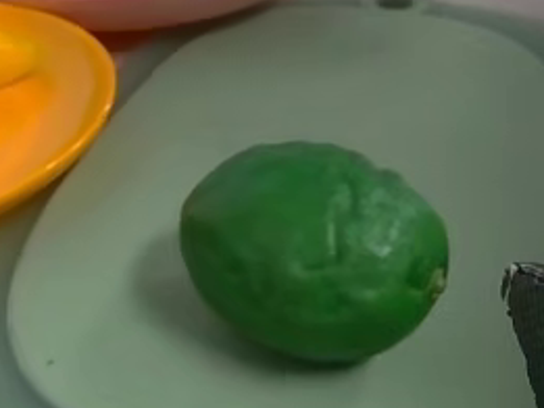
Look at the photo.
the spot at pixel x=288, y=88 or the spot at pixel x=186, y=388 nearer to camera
spot at pixel x=186, y=388
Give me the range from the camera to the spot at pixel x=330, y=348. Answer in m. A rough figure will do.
0.20
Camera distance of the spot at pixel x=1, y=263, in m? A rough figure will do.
0.24
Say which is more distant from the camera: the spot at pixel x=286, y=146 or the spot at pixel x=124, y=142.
spot at pixel x=124, y=142
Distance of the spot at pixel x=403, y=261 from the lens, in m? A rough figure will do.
0.19
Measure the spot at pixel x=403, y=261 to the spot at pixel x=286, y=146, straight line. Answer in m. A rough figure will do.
0.04
